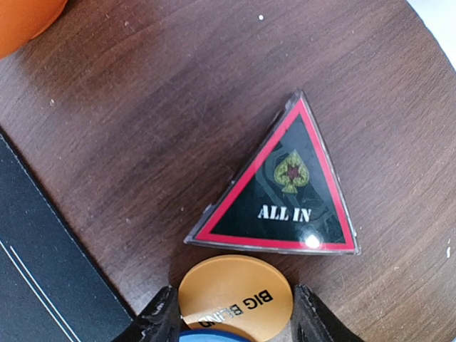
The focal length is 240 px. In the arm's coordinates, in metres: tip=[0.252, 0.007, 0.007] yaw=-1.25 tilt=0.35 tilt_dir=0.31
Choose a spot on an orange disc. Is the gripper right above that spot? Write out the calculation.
Orange disc: pixel (238, 295)
Where the gripper would land: (235, 299)
Gap right in the image ≈ 0.001 m
Gap up in the image ≈ 0.007 m
Image right, in the arm's axes = (cos(yaw), sin(yaw)) = (cos(-1.25), sin(-1.25)) = (0.315, -0.949)
Image up, in the arm's axes = (-sin(yaw), cos(yaw)) = (0.949, 0.315)
Move = gap right × image right + gap up × image up = 0.001 × (0.315, -0.949) + 0.007 × (0.949, 0.315) = (0.007, 0.001) m
Goal = tip + move = (0.252, 0.007) + (0.007, 0.001) = (0.259, 0.008) m
Length of the move = √(0.007² + 0.001²) = 0.007 m
Lined up (within 0.02 m)? 0.007 < 0.02, so yes
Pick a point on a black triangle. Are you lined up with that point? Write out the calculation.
Black triangle: pixel (283, 206)
Where the gripper would land: (235, 299)
Gap right in the image ≈ 0.017 m
Gap up in the image ≈ 0.042 m
Image right, in the arm's axes = (cos(yaw), sin(yaw)) = (cos(-1.25), sin(-1.25)) = (0.315, -0.949)
Image up, in the arm's axes = (-sin(yaw), cos(yaw)) = (0.949, 0.315)
Move = gap right × image right + gap up × image up = 0.017 × (0.315, -0.949) + 0.042 × (0.949, 0.315) = (0.045, -0.003) m
Goal = tip + move = (0.252, 0.007) + (0.045, -0.003) = (0.297, 0.004) m
Length of the move = √(0.045² + (-0.003)²) = 0.045 m
Lined up (within 0.02 m)? 0.045 ≥ 0.02, so no
